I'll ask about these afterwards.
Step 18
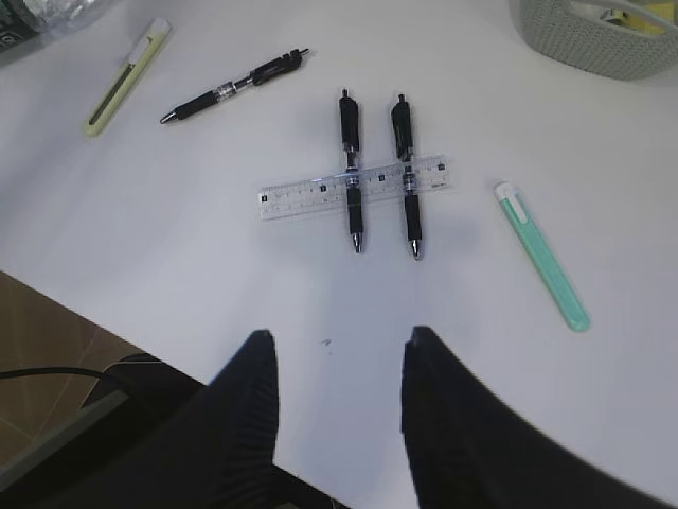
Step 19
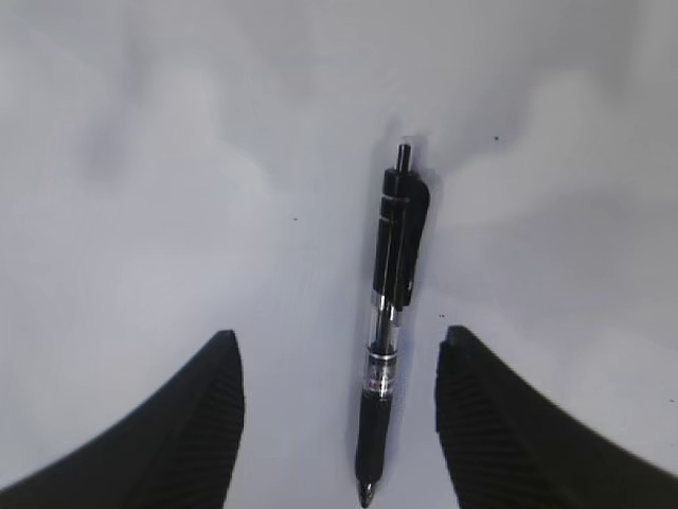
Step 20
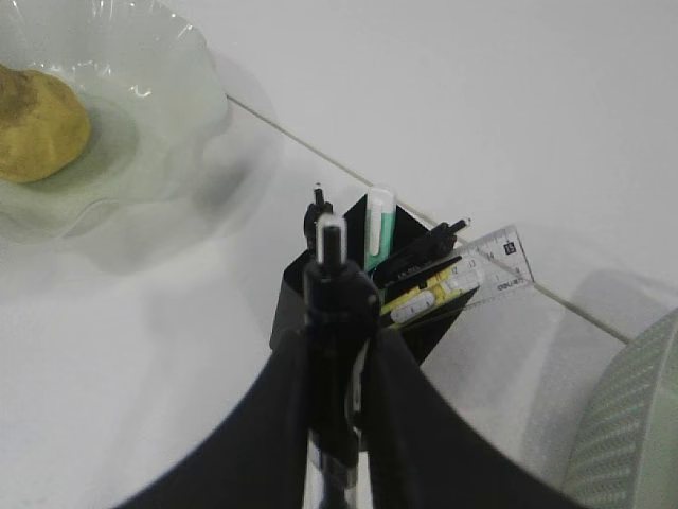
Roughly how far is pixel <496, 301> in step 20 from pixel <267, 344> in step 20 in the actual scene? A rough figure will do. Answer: It's about 16 centimetres.
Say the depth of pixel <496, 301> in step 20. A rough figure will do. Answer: It's roughly 37 centimetres from the lens.
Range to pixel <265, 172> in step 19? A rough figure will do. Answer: Somewhere near 18 centimetres.
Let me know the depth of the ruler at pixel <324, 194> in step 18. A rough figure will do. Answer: Depth: 44 centimetres.
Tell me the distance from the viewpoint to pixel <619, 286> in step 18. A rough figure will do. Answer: 41 centimetres.
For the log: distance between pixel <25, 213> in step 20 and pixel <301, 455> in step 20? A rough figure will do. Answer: Somewhere around 33 centimetres.
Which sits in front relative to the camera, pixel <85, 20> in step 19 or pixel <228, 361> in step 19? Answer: It's pixel <228, 361> in step 19.
